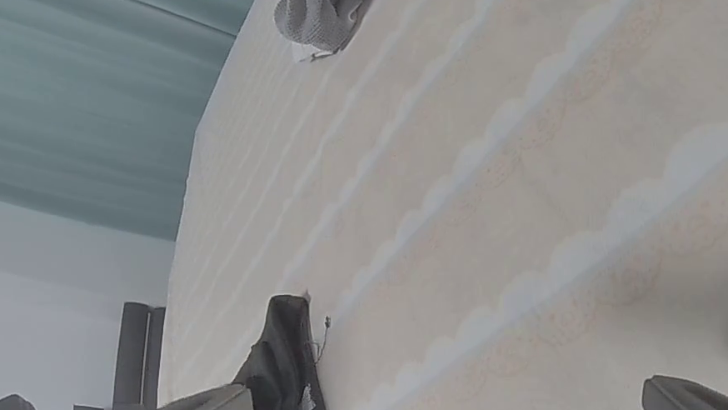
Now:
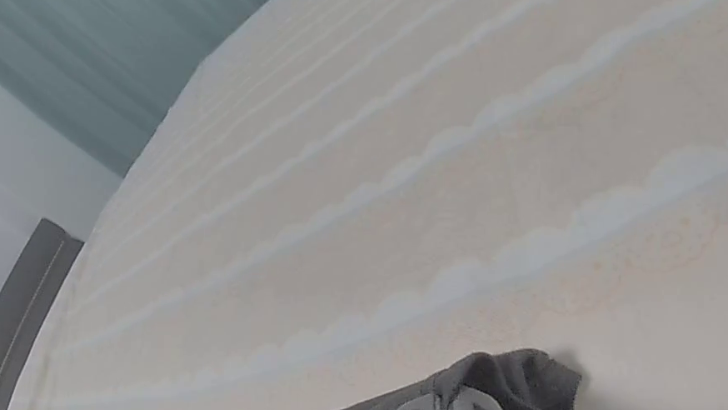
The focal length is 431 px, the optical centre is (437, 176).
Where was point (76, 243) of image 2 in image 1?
[164, 312]
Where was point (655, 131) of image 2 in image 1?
[326, 195]
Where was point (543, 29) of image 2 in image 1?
[310, 132]
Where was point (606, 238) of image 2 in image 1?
[314, 246]
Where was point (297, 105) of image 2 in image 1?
[248, 182]
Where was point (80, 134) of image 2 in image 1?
[129, 223]
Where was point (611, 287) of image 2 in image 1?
[314, 264]
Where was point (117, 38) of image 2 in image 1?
[125, 137]
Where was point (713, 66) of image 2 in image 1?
[341, 157]
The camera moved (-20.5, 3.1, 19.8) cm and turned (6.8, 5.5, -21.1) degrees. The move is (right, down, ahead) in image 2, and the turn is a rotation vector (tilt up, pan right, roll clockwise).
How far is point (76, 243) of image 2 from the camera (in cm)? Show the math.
Match in image 1: (164, 312)
Lens distortion: too large to triangulate
Estimated depth ≈ 182.4 cm
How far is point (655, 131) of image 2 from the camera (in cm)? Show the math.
Match in image 1: (326, 195)
Lens distortion: too large to triangulate
Estimated depth ≈ 13.8 cm
